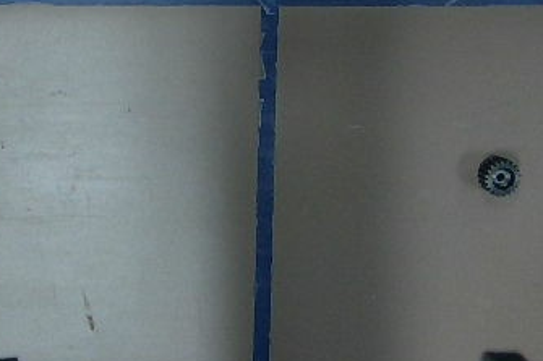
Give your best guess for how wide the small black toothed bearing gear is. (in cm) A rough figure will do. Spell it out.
Two centimetres.
